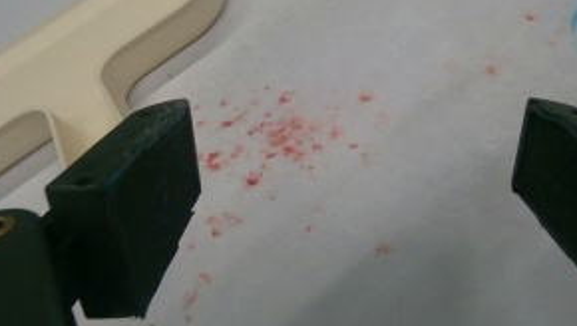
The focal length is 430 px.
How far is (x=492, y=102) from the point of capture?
0.14 m

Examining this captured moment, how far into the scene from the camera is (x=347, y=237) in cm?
13.0

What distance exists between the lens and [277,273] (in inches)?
5.20

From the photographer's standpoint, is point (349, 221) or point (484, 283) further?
point (349, 221)

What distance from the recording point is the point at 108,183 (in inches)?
2.78

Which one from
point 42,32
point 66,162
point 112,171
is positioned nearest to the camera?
point 112,171

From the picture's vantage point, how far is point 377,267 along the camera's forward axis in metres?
0.12

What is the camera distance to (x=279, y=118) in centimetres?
16.4

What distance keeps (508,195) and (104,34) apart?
210 millimetres

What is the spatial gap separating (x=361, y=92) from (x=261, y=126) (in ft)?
0.13

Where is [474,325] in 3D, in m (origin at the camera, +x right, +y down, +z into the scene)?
(0.048, 0.042, 0.106)

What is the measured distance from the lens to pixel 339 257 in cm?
12.8

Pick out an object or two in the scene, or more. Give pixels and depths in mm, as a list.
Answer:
- dustpan [40,84]: 227 mm

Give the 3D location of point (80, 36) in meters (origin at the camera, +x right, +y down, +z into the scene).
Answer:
(-0.110, -0.068, 0.239)

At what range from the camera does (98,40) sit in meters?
0.23

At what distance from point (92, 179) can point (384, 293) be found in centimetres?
8.1

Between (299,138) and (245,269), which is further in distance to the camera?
(299,138)

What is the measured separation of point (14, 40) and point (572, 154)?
280 millimetres
